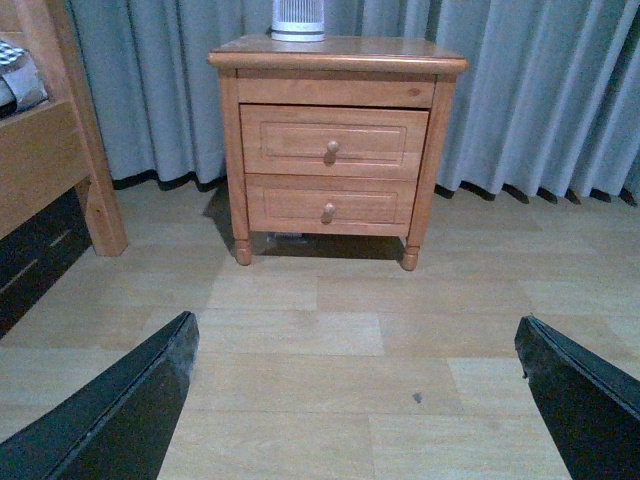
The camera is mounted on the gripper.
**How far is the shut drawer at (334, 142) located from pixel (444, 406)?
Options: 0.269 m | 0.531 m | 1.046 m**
0.531 m

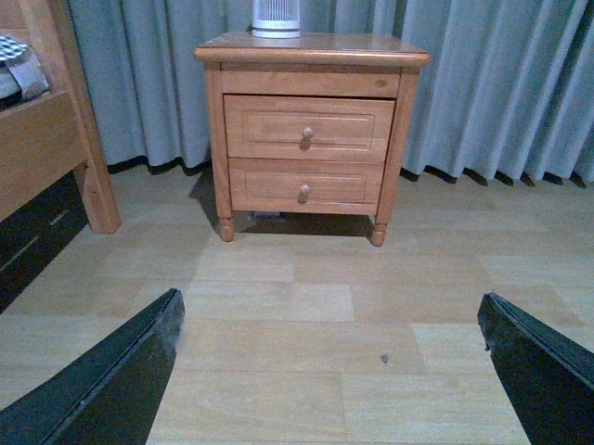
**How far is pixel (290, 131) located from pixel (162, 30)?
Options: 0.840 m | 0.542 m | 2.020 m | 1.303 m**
0.542 m

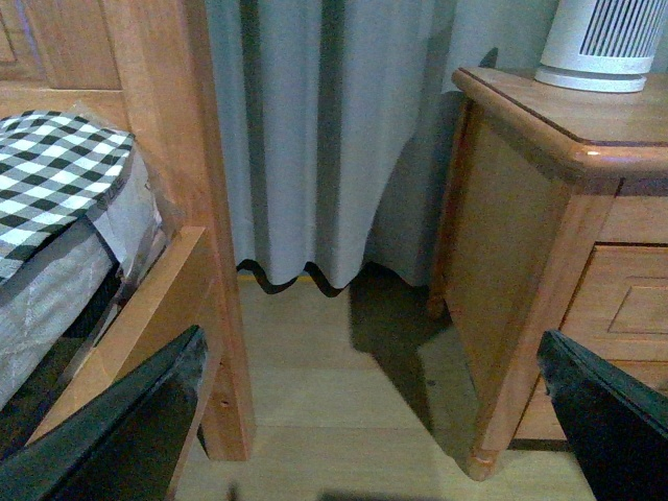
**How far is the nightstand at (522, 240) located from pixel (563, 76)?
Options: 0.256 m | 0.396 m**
0.256 m

